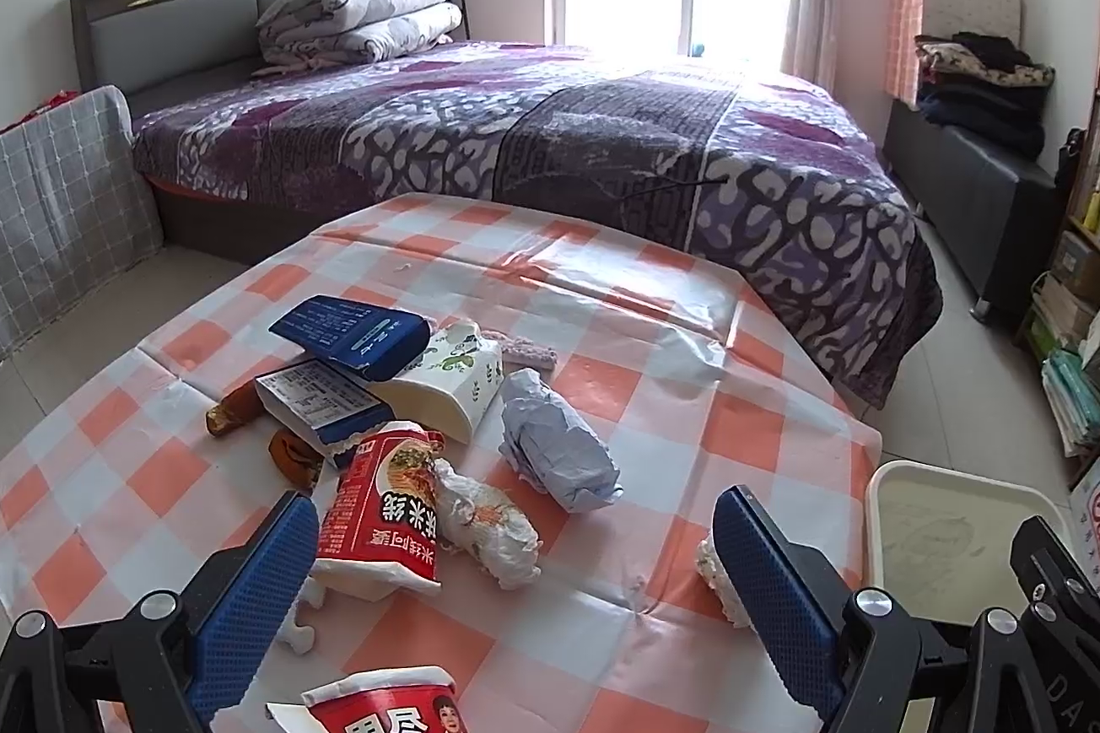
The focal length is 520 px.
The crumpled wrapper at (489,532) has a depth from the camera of 25 cm.
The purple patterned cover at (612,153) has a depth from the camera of 59 cm.
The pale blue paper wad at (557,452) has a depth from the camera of 27 cm.
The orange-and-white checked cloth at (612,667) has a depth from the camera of 21 cm.
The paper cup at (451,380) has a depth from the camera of 32 cm.
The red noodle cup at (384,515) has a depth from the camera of 24 cm.
